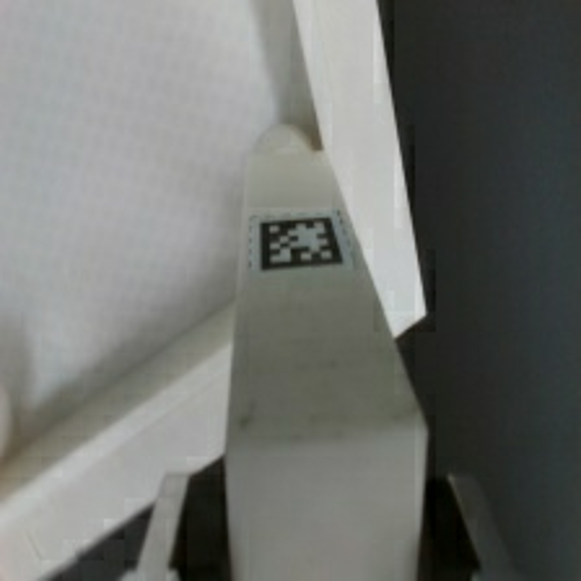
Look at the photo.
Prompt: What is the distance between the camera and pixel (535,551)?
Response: Close to 24.4 centimetres.

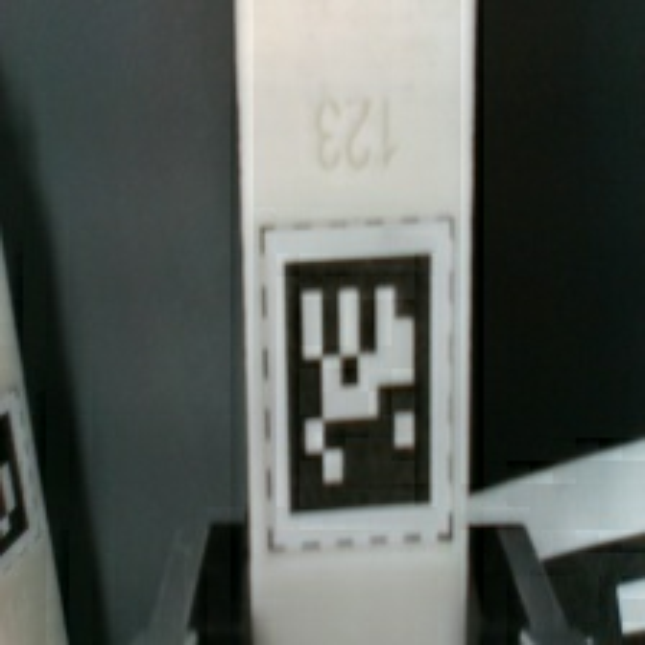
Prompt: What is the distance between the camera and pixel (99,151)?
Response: Close to 11.3 centimetres.

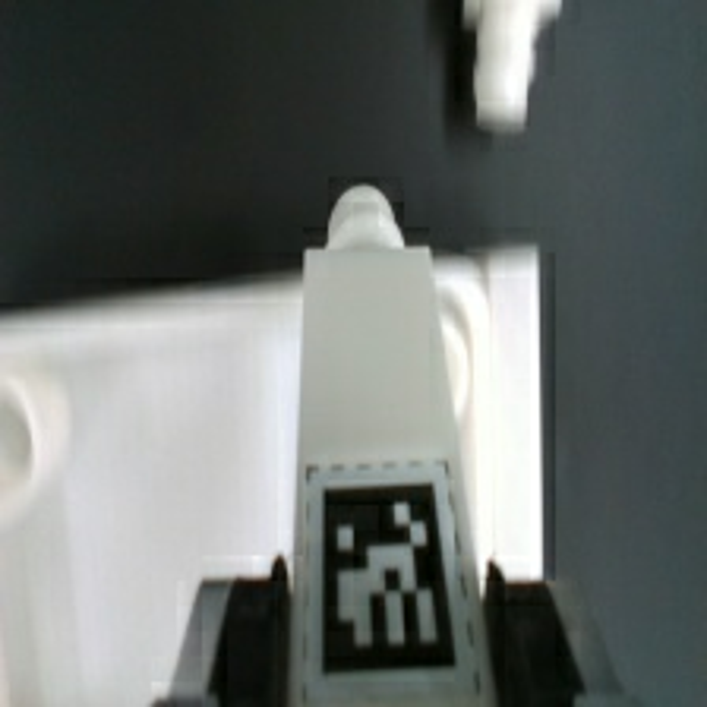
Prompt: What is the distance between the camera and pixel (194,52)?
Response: Close to 20.4 centimetres.

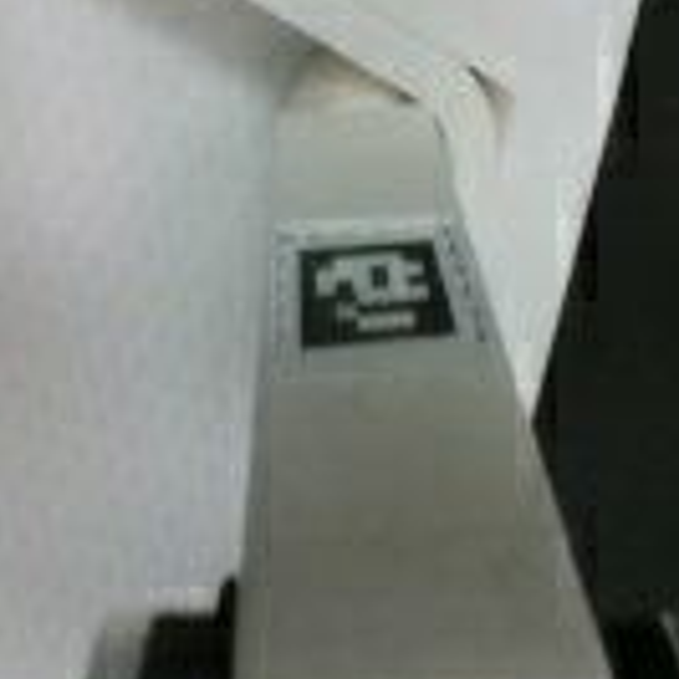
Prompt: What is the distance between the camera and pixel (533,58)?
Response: Close to 16.3 centimetres.

